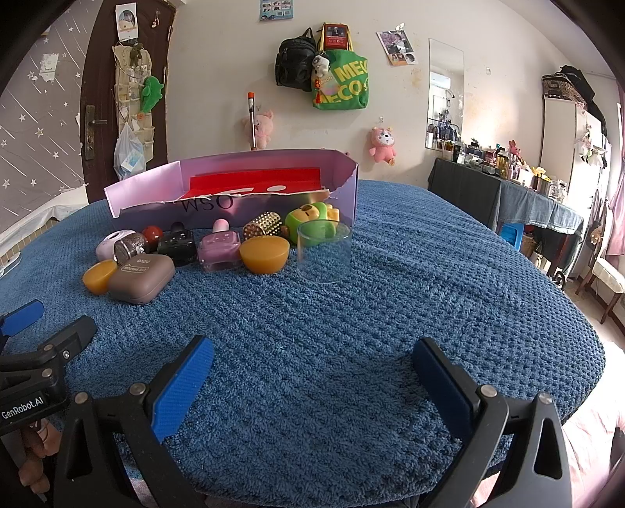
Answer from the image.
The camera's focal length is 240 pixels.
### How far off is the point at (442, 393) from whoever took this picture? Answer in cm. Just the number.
7.3

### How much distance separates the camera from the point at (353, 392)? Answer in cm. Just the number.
9.3

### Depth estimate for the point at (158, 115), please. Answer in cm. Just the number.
103.8

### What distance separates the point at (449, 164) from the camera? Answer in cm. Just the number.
119.8

